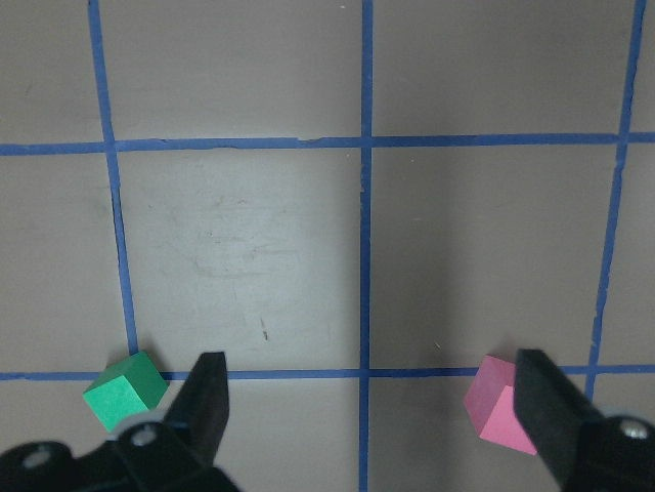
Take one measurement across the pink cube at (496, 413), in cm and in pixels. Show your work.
Physical size ≈ 8.3 cm
Opposite edges: (483, 358), (504, 445)
Size in the image = √((504 − 483)² + (445 − 358)²) = 89 px
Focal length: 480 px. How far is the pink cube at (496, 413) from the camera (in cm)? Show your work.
Depth = focal length × physical size ÷ size in the image = 480 × 8.3 ÷ 89 = 44.8 cm
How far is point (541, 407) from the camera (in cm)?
12.5
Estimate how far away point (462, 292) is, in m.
0.48
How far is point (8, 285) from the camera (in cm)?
47.5
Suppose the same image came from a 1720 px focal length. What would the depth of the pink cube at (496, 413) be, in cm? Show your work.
Depth = focal length × physical size ÷ size in the image = 1720 × 8.3 ÷ 89 = 160.4 cm
